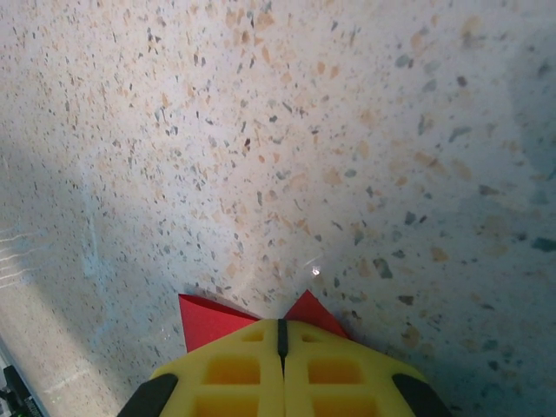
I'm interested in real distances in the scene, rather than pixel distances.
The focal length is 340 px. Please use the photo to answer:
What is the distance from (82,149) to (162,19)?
84 mm

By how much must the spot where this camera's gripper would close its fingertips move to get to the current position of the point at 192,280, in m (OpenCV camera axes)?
(-0.032, -0.011, 0.027)

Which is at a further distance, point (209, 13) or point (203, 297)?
point (203, 297)

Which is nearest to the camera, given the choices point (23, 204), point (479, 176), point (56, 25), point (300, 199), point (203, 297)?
point (479, 176)

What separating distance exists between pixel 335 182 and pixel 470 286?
0.106 ft

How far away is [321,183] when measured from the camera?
3.00 inches

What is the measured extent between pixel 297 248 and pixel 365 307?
2.1cm

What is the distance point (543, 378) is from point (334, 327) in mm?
40

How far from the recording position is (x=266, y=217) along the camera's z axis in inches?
3.52

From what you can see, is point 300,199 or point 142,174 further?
point 142,174

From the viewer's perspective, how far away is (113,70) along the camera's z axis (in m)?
0.120

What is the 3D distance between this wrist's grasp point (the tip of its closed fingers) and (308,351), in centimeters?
2.3

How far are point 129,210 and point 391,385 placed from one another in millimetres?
117

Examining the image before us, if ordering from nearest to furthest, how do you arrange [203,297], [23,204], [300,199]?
[300,199]
[203,297]
[23,204]

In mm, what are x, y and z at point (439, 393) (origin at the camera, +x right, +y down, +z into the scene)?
(33, 38, 70)

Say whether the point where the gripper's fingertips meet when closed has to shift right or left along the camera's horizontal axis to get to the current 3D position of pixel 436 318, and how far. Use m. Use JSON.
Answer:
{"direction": "right", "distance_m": 0.030}

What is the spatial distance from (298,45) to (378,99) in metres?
0.022

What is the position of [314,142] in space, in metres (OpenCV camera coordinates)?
(0.008, -0.015, 0.075)

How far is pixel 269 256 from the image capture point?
92 mm

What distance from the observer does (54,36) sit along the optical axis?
144 millimetres

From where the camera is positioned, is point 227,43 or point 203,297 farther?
point 203,297

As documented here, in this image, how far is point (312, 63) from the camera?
0.231 ft

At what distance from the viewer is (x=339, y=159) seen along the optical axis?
7.2cm

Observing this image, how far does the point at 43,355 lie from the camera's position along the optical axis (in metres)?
0.321

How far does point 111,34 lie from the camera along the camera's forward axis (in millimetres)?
115

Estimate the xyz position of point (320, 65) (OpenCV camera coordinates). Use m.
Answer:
(0.008, -0.030, 0.069)

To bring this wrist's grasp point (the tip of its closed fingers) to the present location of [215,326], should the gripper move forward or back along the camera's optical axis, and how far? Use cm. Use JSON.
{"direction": "forward", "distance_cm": 2.0}
